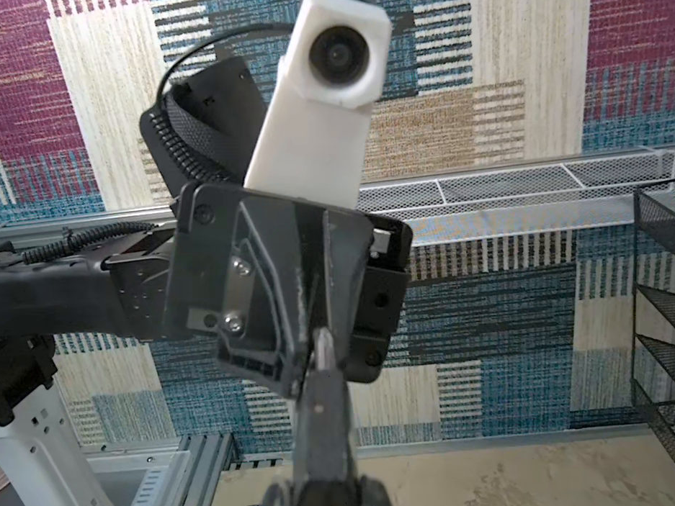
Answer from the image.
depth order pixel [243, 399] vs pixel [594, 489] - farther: Pixel [243, 399].
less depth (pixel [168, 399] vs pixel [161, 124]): Pixel [161, 124].
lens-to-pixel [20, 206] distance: 70 cm.
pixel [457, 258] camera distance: 72 cm.
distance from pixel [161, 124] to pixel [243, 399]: 65 cm.
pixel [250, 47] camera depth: 62 cm.
